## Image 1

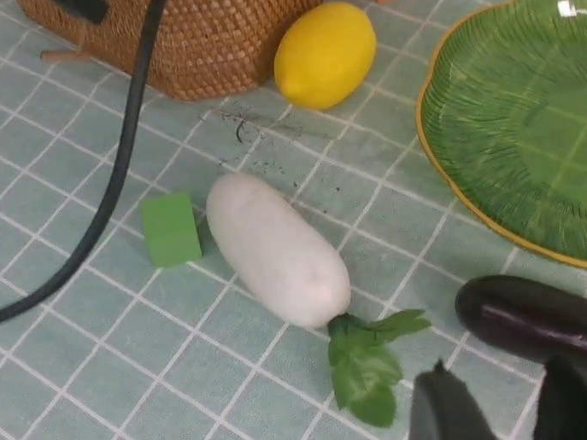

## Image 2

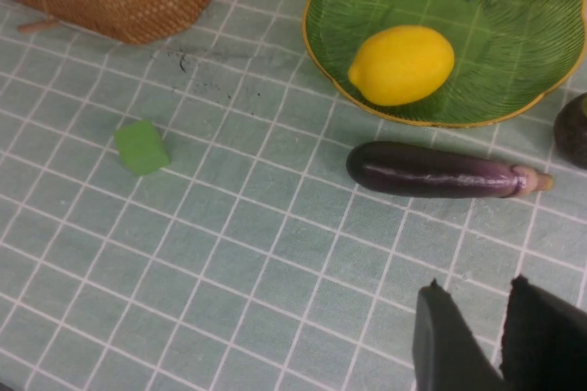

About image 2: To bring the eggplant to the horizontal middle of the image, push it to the left.
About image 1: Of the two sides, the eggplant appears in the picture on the right.
